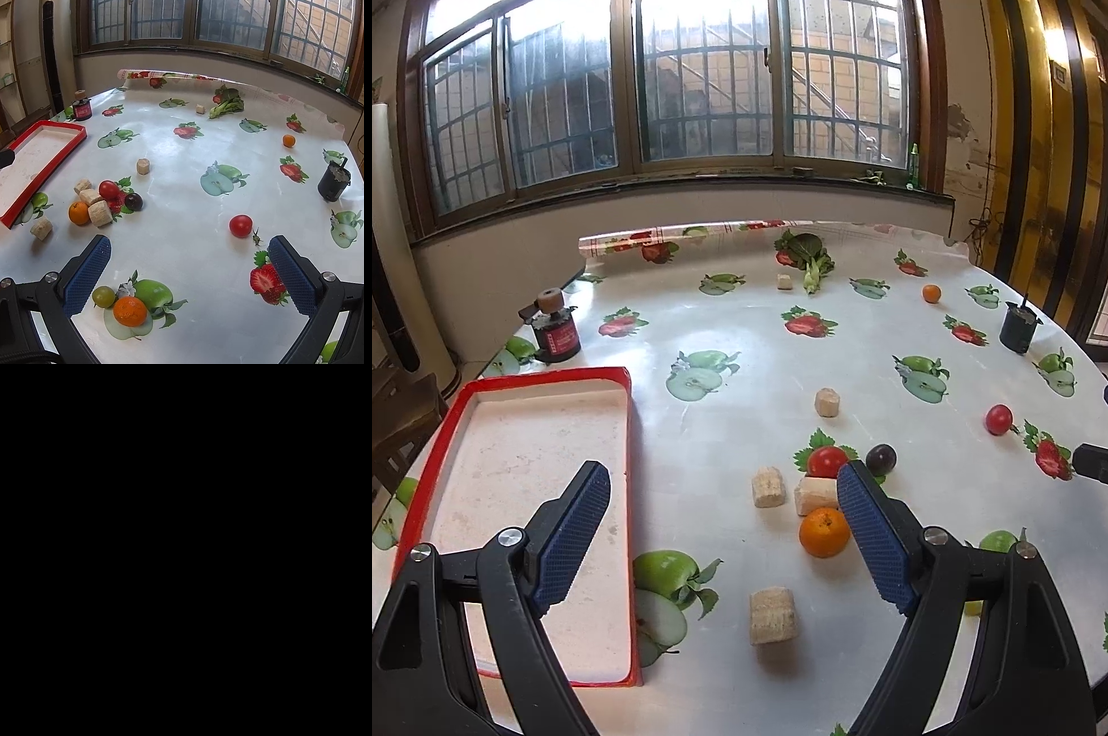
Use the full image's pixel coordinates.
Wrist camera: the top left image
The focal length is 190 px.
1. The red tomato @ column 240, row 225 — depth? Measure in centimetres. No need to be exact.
About 25 cm
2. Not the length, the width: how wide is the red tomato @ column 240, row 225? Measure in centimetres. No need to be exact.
About 3 cm
